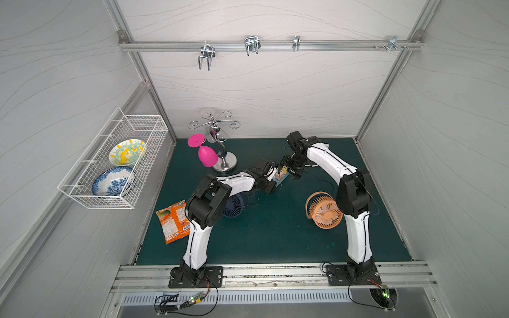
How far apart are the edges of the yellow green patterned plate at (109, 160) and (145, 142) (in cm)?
12.6
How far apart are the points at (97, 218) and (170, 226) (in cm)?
26.6
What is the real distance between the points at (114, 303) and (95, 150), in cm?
55.1
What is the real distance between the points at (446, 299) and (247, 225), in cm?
78.6
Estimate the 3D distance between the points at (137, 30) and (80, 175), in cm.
62.4
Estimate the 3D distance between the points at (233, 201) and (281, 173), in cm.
28.3
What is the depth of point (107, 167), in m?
0.678
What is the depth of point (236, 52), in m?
0.868
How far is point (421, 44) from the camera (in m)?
0.800
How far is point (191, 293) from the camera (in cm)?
71.9
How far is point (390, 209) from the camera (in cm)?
98.7
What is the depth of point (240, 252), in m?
0.811
